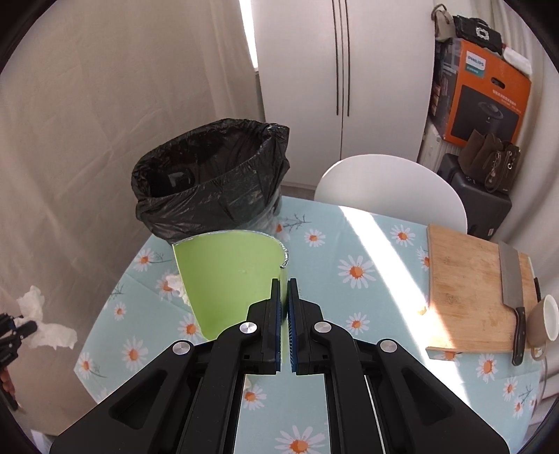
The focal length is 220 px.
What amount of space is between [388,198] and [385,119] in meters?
0.844

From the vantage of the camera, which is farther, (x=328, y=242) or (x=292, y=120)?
(x=292, y=120)

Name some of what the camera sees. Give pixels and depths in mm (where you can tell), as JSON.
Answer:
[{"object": "beige mug", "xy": [545, 321]}, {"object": "white chair", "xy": [391, 189], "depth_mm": 438}, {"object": "wooden board", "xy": [468, 290]}, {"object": "cleaver", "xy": [511, 279]}, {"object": "orange box", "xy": [486, 94]}]

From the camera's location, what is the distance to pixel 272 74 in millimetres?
1001

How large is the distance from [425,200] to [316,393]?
0.439m

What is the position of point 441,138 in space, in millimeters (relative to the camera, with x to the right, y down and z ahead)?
(789, -454, 746)

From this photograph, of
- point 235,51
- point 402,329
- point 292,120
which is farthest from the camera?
point 292,120

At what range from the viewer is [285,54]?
34.76 inches

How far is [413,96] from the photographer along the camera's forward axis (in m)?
0.800

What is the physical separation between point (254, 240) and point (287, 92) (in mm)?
1251

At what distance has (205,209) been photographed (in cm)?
24.0

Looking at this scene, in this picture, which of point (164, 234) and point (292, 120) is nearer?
point (164, 234)

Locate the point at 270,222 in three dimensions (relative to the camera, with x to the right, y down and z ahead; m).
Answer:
(-0.013, -0.016, 0.347)

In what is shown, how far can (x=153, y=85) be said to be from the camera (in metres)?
0.488

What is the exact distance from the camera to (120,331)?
29.2 centimetres

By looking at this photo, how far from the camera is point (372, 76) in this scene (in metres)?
0.818

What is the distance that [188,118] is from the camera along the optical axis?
690 millimetres

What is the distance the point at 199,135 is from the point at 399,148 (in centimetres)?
116.2
